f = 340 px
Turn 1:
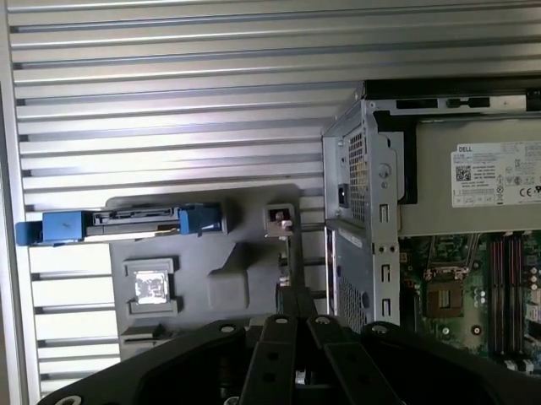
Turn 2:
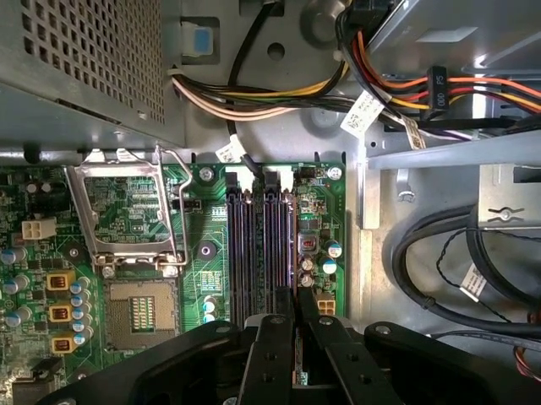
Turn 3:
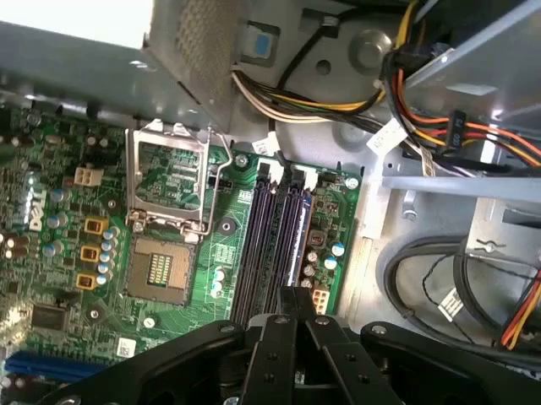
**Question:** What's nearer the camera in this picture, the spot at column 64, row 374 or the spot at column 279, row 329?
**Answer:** The spot at column 279, row 329

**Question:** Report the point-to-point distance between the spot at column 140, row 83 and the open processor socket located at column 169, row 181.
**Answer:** 11.1 cm

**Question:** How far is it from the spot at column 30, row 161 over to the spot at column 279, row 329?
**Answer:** 19.5 cm

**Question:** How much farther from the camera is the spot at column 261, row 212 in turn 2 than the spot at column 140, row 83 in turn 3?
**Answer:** 7.7 cm

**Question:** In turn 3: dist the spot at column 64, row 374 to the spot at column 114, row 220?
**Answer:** 10.5 cm

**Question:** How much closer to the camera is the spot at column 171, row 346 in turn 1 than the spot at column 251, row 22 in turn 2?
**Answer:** 9.1 cm

